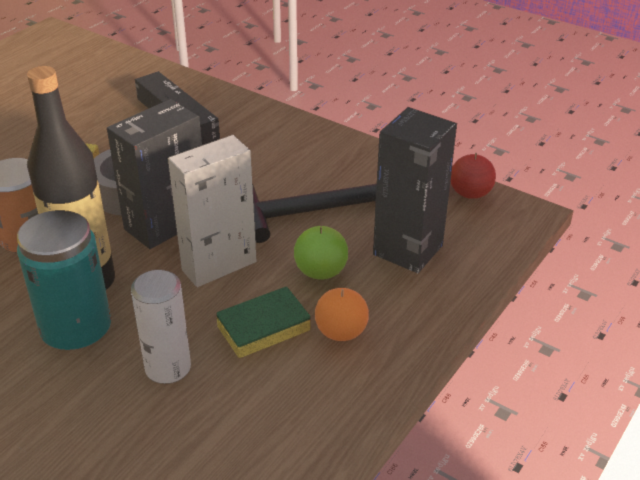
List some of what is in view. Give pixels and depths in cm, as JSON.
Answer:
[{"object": "sponge", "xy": [263, 321], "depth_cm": 107.8}, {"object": "jar", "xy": [64, 279], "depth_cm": 99.9}]

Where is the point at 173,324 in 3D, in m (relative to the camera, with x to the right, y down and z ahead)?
(-0.159, 0.092, 0.977)

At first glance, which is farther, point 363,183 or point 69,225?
point 363,183

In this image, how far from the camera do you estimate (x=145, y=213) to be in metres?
1.179

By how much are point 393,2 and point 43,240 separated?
9.997ft

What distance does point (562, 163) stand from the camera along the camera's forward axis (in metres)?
2.880

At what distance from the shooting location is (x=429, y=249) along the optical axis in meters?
1.185

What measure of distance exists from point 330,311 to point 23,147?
2.095 ft

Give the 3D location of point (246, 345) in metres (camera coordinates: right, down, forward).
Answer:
(-0.086, 0.124, 1.057)

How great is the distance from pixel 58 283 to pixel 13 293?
18.2 cm

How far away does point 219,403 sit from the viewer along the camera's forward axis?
1011 mm

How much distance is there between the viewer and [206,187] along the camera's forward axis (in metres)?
1.077

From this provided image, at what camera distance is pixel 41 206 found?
3.480ft

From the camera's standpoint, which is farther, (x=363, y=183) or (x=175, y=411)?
(x=363, y=183)

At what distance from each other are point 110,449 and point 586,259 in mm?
1839

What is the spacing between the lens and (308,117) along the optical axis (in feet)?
4.861

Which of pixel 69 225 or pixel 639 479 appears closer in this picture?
pixel 639 479

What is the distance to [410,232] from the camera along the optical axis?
3.769 feet
